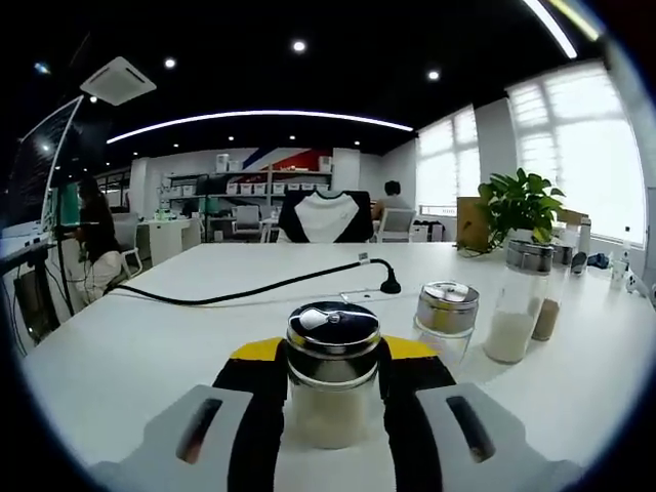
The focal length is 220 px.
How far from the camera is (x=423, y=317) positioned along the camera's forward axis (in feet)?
0.411

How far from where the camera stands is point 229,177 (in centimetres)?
450.7

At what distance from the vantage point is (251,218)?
13.512 feet

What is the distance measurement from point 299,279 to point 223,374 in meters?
0.256

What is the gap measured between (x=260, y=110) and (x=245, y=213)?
207.6 cm

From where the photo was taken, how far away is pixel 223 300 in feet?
0.969

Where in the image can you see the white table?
(155, 338)

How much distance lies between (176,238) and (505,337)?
3.468 m

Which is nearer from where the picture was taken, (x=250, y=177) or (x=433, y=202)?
(x=433, y=202)

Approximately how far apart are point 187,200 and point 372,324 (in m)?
5.460

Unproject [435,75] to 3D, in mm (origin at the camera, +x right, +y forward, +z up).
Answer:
(1203, 1775, 2020)

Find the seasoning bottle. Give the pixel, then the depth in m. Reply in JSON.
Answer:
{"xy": [332, 375], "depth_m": 0.082}

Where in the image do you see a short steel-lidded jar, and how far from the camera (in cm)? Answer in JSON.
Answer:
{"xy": [446, 314], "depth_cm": 11.6}

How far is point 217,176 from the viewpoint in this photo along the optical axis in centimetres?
314.1

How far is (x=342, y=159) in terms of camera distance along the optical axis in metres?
4.959

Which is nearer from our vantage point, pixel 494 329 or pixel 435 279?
pixel 494 329

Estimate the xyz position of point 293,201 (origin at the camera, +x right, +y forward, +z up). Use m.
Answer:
(-0.215, 1.098, 0.222)

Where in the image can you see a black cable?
[255,289]

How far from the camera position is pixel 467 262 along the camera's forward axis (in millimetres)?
617

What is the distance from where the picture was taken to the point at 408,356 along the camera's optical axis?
0.081 m

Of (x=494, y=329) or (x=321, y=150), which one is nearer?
(x=494, y=329)
